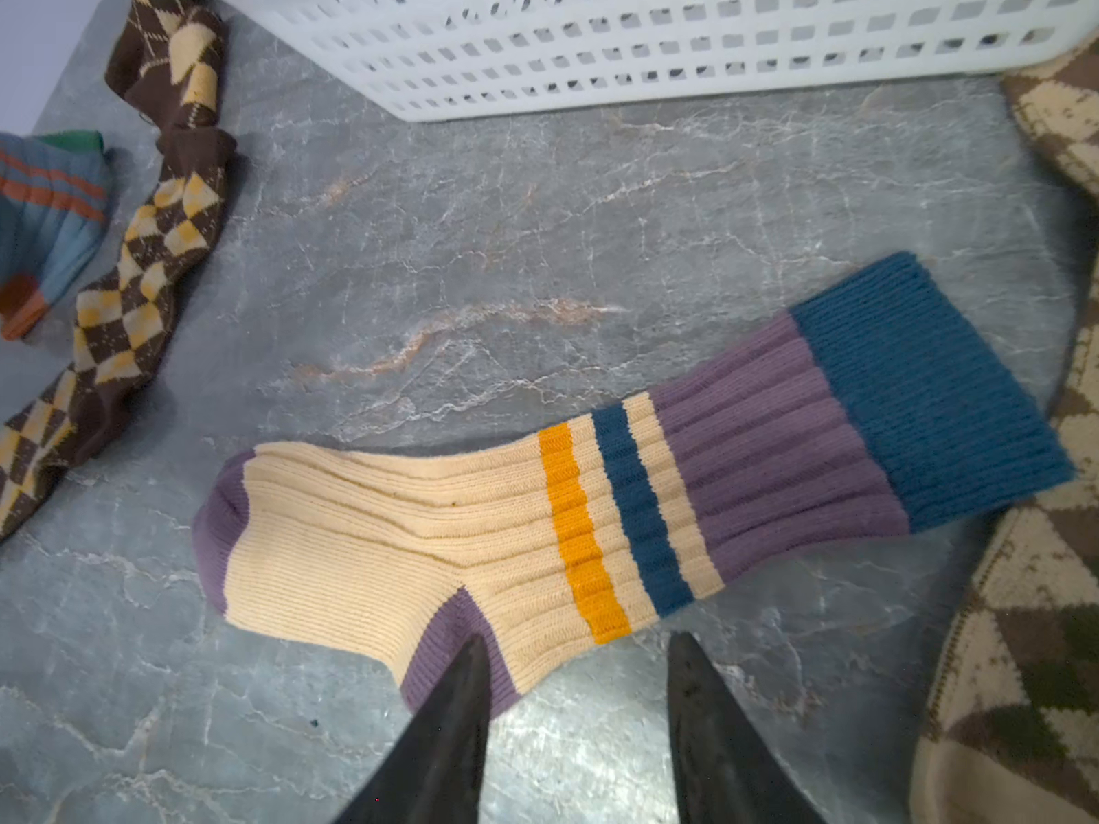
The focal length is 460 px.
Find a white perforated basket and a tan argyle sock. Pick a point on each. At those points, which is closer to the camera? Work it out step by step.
White perforated basket: pixel (441, 61), depth ≈ 19.0 cm
Tan argyle sock: pixel (1077, 725), depth ≈ 11.2 cm
Comparison: 11.2 < 19.0
Closer: tan argyle sock
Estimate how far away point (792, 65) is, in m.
0.166
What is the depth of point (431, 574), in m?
0.180
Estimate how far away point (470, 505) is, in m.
0.175
